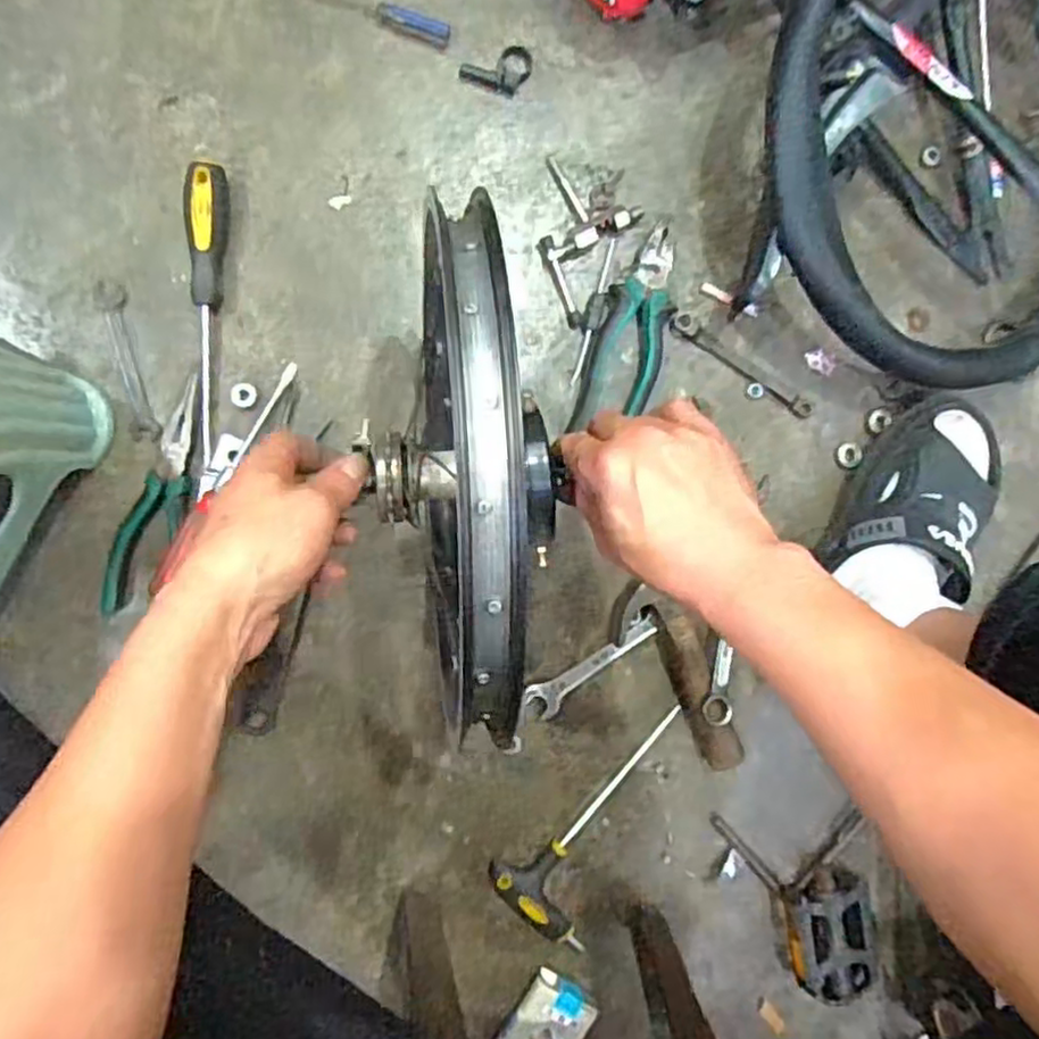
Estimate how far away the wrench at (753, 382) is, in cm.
64.9
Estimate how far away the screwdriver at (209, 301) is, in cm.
57.7
